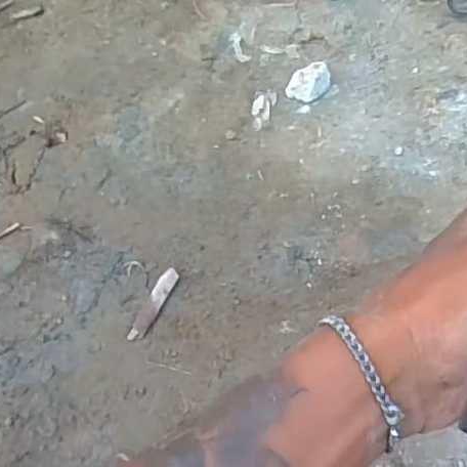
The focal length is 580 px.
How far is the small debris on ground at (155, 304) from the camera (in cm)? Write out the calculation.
Edge pixels: (173, 268), (130, 341)
Actual span ≈ 9.3 cm
Apparent span = √((173 − 130)² + (341 − 268)²) = 85 px
Distance = focal length × actual span / apparent span = 580 × 9.3 / 85 = 63.5 cm
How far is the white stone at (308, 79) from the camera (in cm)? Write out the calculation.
Edge pixels: (287, 85), (330, 84)
Actual span ≈ 6.0 cm
Apparent span = √((330 − 287)² + (85 − 84)²) = 43 px
Distance = focal length × actual span / apparent span = 580 × 6.0 / 43 = 80.9 cm
